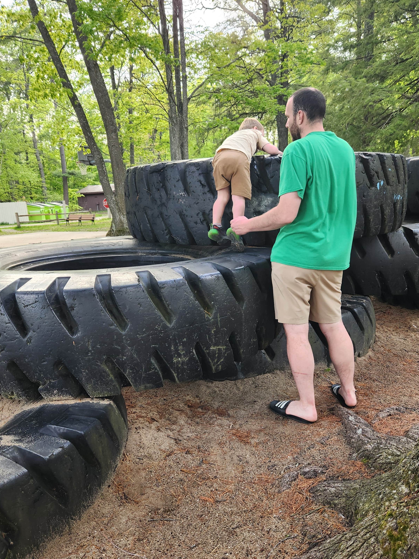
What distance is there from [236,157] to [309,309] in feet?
4.00

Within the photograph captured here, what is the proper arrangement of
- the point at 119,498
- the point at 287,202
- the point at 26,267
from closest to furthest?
the point at 119,498
the point at 287,202
the point at 26,267

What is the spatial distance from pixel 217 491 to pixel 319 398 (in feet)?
3.56

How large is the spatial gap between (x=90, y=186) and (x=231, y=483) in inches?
1860

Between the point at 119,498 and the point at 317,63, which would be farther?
the point at 317,63

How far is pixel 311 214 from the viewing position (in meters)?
2.31

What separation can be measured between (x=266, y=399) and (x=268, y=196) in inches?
56.6

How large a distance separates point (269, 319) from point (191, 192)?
1.42 meters

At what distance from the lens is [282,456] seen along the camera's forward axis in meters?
1.97

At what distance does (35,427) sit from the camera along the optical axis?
69.8 inches

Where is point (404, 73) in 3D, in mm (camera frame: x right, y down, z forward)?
(5234, -5523, 11561)

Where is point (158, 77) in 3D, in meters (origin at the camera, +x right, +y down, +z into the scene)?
(-2.17, -8.54, 18.24)

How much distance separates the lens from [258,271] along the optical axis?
2.44 metres

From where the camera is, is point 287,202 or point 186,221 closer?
point 287,202

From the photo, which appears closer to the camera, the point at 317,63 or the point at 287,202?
the point at 287,202

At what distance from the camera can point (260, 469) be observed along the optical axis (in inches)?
73.7

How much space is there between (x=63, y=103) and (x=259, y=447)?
65.8ft

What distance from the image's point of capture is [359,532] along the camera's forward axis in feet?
4.10

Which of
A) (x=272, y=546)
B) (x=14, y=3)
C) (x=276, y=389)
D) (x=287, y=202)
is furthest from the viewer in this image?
(x=14, y=3)

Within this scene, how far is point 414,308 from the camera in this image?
427 centimetres

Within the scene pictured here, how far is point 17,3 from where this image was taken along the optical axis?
12.5 meters

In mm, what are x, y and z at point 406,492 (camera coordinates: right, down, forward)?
(599, 651, 1251)

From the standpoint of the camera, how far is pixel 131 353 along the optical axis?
79.9 inches
